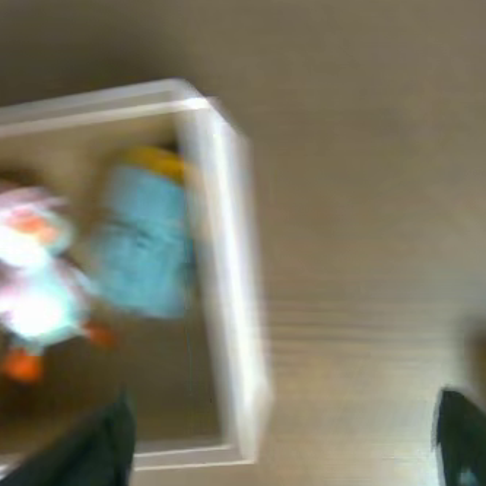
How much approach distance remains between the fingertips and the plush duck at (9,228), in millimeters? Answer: About 205 mm.
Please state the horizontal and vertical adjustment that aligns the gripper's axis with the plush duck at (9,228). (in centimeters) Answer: 17.0 cm to the left; 4.5 cm down.
